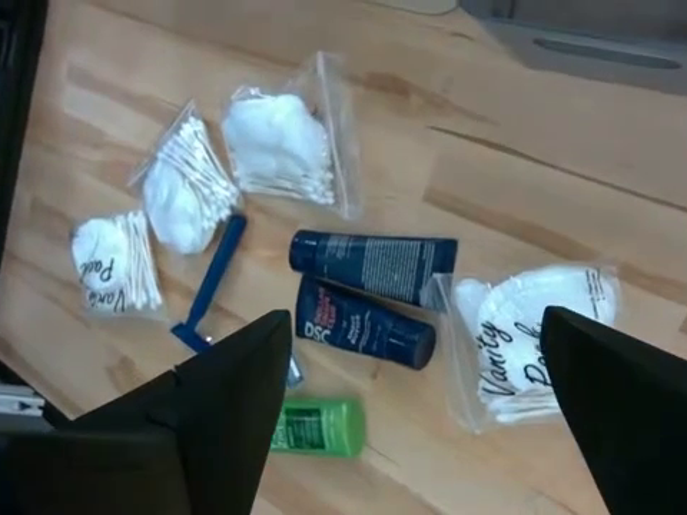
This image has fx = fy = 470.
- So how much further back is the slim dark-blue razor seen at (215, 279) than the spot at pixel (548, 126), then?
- 4.3 inches
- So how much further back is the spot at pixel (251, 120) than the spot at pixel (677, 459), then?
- 8.9 inches
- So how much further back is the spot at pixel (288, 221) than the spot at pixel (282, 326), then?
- 9.3 inches
